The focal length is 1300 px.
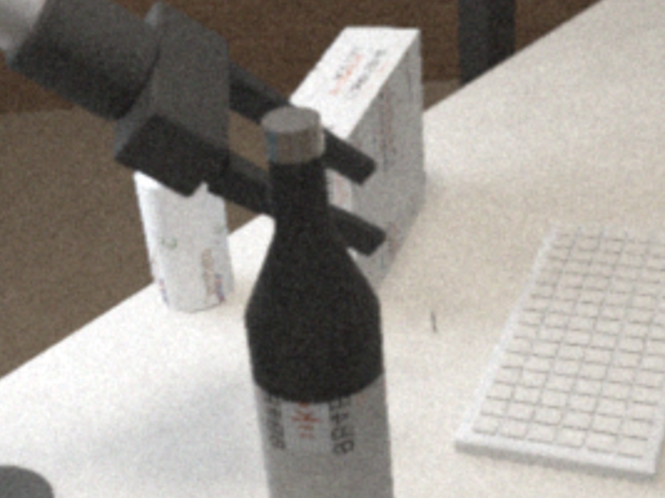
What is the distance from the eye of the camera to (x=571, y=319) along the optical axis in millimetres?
994

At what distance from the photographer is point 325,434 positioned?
28.13 inches

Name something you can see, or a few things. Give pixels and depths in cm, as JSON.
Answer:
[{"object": "bottle", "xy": [320, 379], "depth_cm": 69.6}, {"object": "can", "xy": [188, 247], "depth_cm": 103.6}, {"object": "keyboard", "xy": [591, 354], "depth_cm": 94.9}]

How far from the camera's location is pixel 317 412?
70.7 cm

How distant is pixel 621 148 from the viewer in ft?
4.117

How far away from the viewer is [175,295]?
1061 millimetres

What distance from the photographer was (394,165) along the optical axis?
1.087 m

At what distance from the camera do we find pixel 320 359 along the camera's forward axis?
689 millimetres

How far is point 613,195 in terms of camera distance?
3.868 ft
